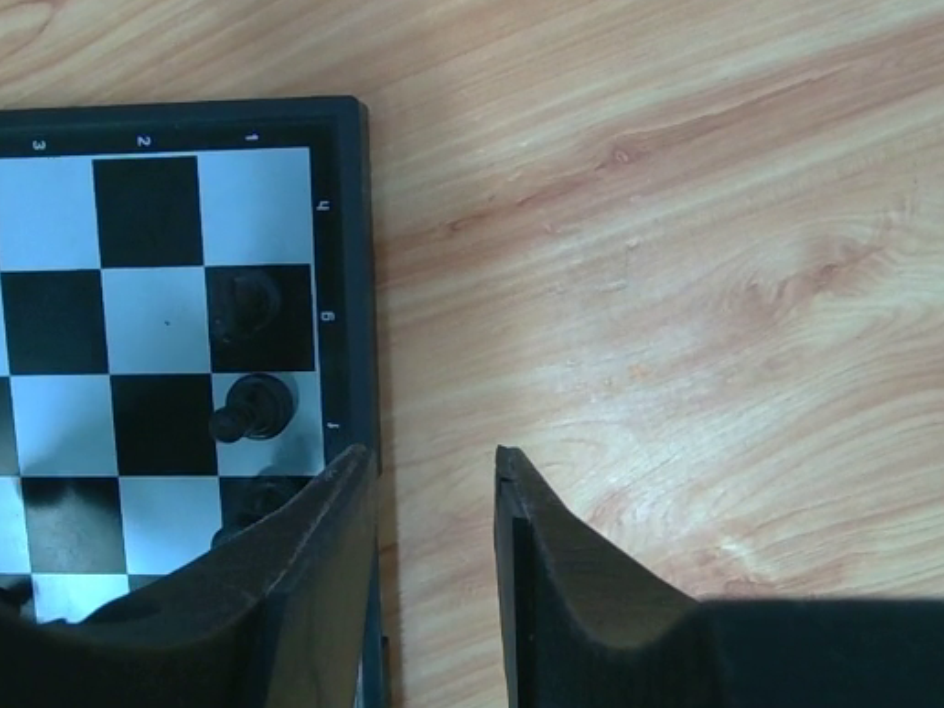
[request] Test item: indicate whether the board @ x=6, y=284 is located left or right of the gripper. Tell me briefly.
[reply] Hmm, left.
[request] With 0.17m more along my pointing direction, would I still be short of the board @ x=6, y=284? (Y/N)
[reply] N
